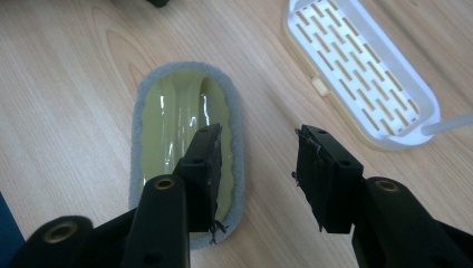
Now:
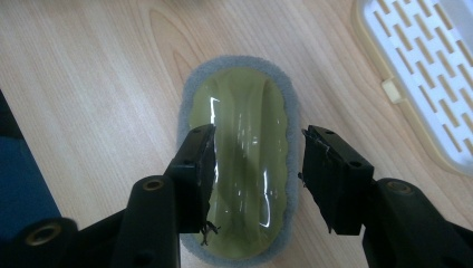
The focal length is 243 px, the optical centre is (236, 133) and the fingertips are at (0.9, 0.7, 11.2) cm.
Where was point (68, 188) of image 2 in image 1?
[24, 194]
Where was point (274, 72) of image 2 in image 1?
[216, 73]
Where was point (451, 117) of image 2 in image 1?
[368, 103]
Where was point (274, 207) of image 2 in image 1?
[222, 186]
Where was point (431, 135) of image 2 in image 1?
[355, 119]
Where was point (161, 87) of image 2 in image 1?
[118, 95]
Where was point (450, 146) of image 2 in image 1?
[370, 127]
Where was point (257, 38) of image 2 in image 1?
[203, 50]
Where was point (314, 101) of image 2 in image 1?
[256, 98]
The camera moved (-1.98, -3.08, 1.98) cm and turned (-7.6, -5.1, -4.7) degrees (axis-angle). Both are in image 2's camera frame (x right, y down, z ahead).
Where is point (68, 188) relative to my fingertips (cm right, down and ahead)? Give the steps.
Same point in image 1: (24, 194)
Lens distortion: small
With the camera's turn undone = (24, 194) rotated by (7.6, 5.1, 4.7) degrees = (60, 143)
Disparity in y = 143 - 188 = -45 px
Pixels from centre = 143 - 133 = 10 px
Depth = (focal length * move down - pixels from centre * move ahead) / disparity = (243 * (-3.08) - 10 * 1.98) / (-45) = (-748.44 - 19.8) / (-45) = -768.24 / (-45) = 17.1 cm
Right of the camera = (x - centre x) * depth / focal length = (68 - 236) * 17.1 / 243 = -11.8 cm
Down from the camera = (y - centre y) * depth / focal length = (188 - 133) * 17.1 / 243 = 3.9 cm
From the fingertips = (right, down, depth) - fingertips = (-11.8, 3.9, 17.1) - (0.9, 0.7, 11.2) = (-12.7, 3.2, 5.9) cm
Between the fingers? no
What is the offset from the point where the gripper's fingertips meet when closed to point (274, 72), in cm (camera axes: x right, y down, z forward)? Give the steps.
Same point in image 1: (216, 73)
Lens distortion: small
With the camera's turn undone = (216, 73) rotated by (7.6, 5.1, 4.7) degrees = (244, 37)
Disparity in y = 37 - 72 = -35 px
Pixels from centre = 37 - 133 = -96 px
Depth = (focal length * move down - pixels from centre * move ahead) / disparity = (243 * (-3.08) - (-96) * 1.98) / (-35) = (-748.44 - (-190.08)) / (-35) = -558.36 / (-35) = 16.0 cm
Right of the camera = (x - centre x) * depth / focal length = (274 - 236) * 16.0 / 243 = 2.5 cm
Down from the camera = (y - centre y) * depth / focal length = (72 - 133) * 16.0 / 243 = -4.0 cm
From the fingertips = (right, down, depth) - fingertips = (2.5, -4.0, 16.0) - (0.9, 0.7, 11.2) = (1.6, -4.7, 4.8) cm
Between the fingers? no
